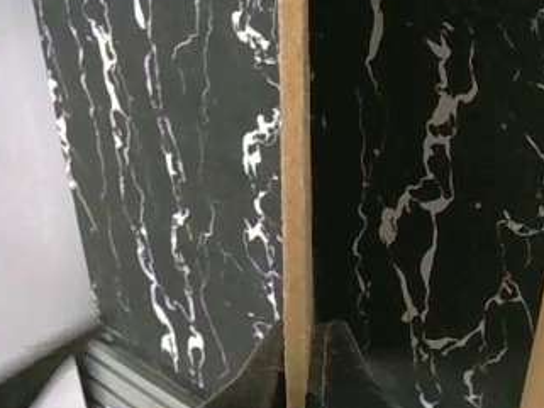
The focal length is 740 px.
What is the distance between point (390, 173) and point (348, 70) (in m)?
0.054

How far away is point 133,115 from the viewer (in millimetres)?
525

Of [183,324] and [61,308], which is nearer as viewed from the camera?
[183,324]

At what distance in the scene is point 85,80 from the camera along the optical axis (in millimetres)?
563

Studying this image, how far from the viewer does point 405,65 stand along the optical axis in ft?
1.086

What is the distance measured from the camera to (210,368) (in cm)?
55.3

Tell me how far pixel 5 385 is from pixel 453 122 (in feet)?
0.674

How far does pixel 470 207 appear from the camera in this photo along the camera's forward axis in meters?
0.325

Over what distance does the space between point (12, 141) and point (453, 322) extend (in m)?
0.435

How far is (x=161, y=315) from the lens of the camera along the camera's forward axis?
586 millimetres

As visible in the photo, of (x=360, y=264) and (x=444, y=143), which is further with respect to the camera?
(x=360, y=264)

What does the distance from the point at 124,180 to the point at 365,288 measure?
239mm

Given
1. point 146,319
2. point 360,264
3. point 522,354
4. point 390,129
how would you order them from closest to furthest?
point 522,354 → point 390,129 → point 360,264 → point 146,319

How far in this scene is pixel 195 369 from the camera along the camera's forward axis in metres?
0.571

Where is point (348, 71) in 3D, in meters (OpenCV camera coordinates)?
(0.038, -0.064, 0.359)

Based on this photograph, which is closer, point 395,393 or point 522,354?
point 522,354

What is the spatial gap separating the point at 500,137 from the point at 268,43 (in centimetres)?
14.7

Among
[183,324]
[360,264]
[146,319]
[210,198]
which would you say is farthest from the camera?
[146,319]

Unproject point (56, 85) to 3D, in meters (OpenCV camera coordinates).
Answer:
(-0.166, -0.092, 0.601)

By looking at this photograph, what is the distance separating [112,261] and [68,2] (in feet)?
0.675

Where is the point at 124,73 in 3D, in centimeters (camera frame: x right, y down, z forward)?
(-9.8, -8.7, 51.6)

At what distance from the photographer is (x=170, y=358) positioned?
0.600 meters

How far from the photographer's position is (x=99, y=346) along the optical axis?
70.5 centimetres
